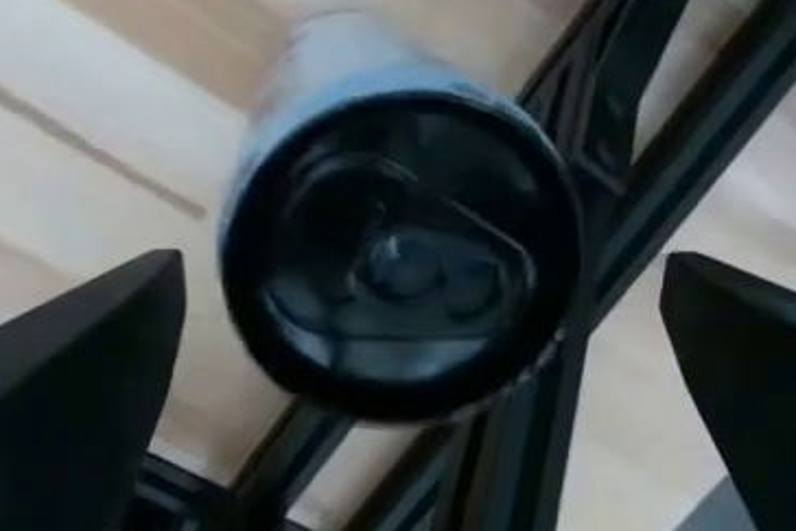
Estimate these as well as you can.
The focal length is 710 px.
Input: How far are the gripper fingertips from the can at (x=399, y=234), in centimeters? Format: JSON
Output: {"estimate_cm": 1.0}
